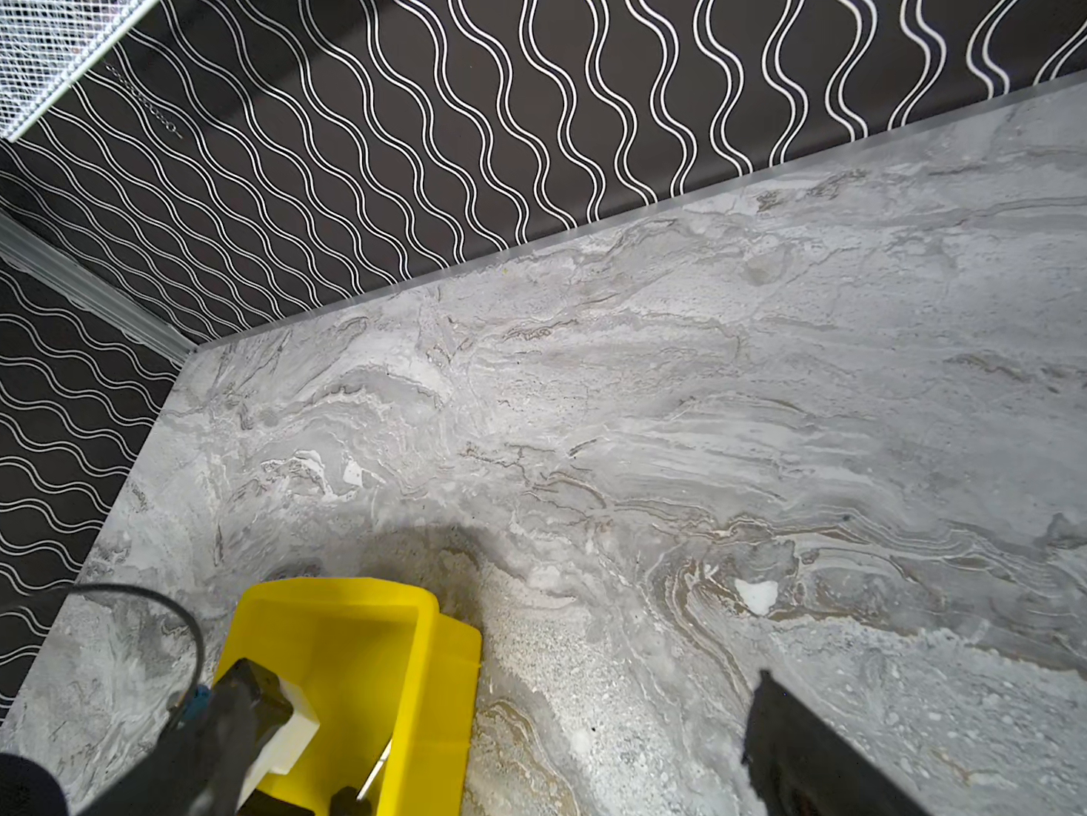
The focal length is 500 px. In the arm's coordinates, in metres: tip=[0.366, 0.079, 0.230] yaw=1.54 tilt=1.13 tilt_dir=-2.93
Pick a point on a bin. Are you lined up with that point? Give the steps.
Bin: at (432, 728)
Where the gripper would land if lowered vertically: (698, 762)
Gap right in the image ≈ -0.131 m
Gap up in the image ≈ 0.018 m
Image right, in the arm's axes = (cos(yaw), sin(yaw)) = (cos(1.54), sin(1.54)) = (0.031, 1.000)
Image up, in the arm's axes = (-sin(yaw), cos(yaw)) = (-1.000, 0.031)
Move = gap right × image right + gap up × image up = -0.131 × (0.031, 1.000) + 0.018 × (-1.000, 0.031) = (-0.022, -0.130) m
New position = tip + move = (0.366, 0.079) + (-0.022, -0.130) = (0.344, -0.051) m
Length of the move = √((-0.022)² + (-0.130)²) = 0.132 m
Lined up (within 0.02 m)? 0.132 ≥ 0.02, so no
